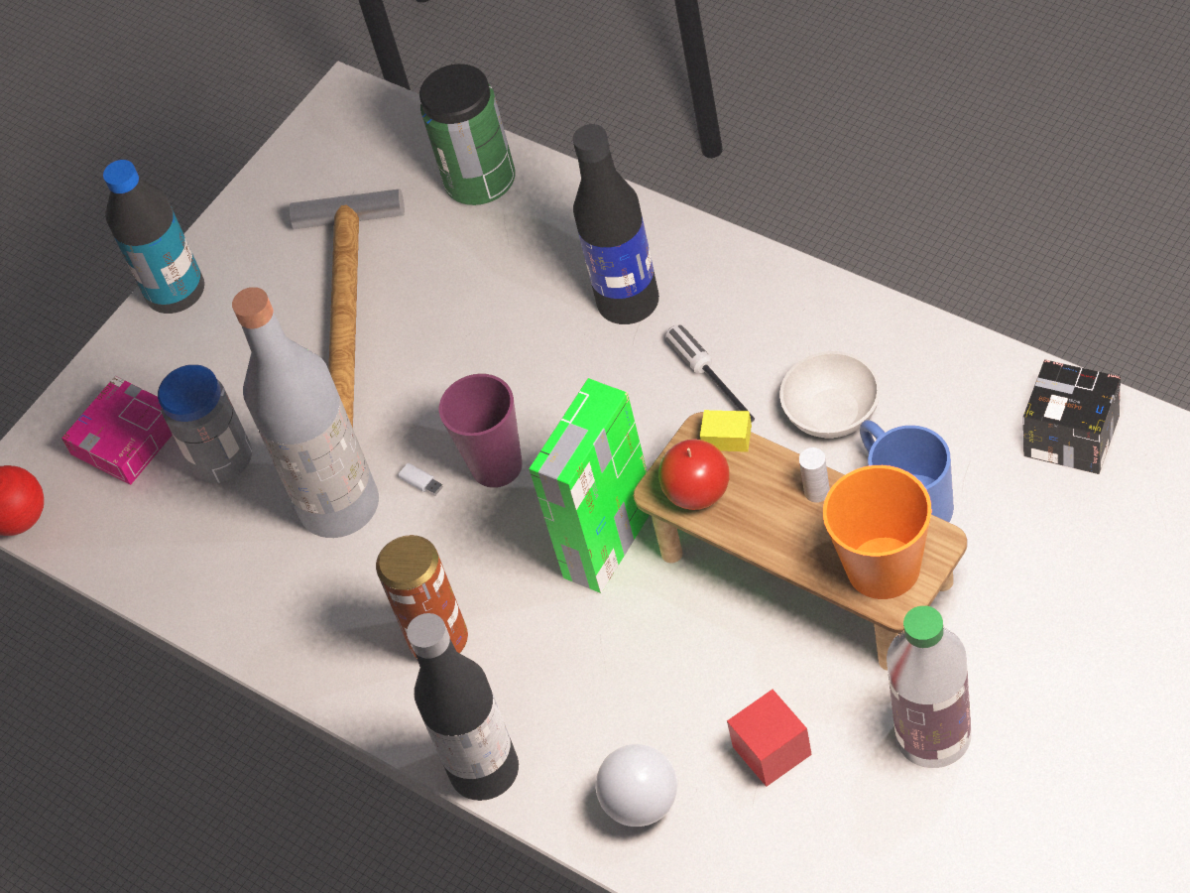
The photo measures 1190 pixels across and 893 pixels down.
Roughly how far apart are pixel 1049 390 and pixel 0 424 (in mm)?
1591

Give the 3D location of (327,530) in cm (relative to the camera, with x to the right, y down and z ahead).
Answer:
(-24.1, 7.5, 221.4)

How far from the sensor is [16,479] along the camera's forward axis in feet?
7.372

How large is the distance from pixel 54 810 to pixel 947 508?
4.104 ft

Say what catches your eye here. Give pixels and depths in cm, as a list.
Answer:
- cup (484, 428): 223.1 cm
- cube (770, 737): 198.9 cm

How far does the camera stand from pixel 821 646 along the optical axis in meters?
2.083

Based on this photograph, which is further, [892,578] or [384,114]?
[384,114]

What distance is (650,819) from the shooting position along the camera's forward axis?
1979mm

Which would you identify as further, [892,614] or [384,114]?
[384,114]

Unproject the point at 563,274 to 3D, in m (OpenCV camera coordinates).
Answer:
(-0.030, -0.165, 2.357)

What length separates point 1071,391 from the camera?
2115mm

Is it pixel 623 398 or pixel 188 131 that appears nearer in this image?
pixel 623 398

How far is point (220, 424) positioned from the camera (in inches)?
87.19

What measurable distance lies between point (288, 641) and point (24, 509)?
0.285m

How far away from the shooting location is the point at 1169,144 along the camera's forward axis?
124.48 inches

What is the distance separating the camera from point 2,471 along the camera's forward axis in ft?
7.388

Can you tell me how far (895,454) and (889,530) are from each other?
12.6 cm

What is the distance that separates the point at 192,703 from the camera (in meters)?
2.912
